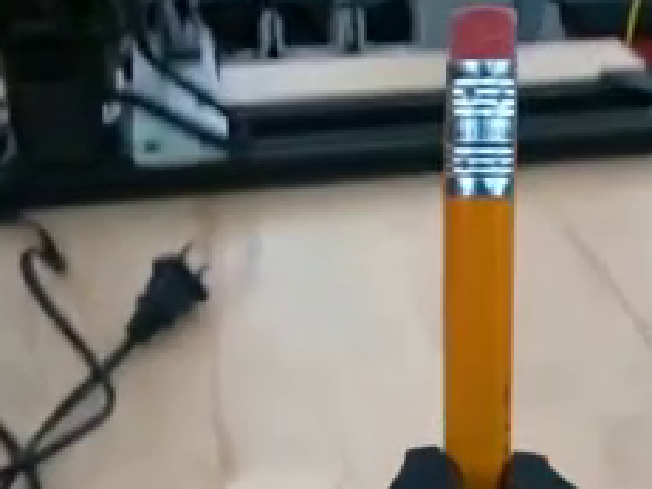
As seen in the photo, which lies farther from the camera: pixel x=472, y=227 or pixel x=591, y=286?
Pixel x=591, y=286.
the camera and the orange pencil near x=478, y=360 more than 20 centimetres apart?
No.
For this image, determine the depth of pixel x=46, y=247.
About 44.1 centimetres.
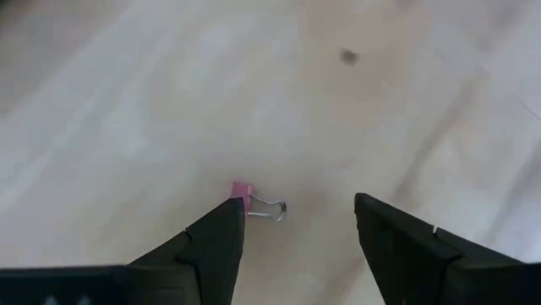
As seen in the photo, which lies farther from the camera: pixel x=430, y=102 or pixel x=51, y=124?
Pixel x=430, y=102.
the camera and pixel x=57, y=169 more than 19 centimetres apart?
No.
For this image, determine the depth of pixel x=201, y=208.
About 11.3 centimetres.
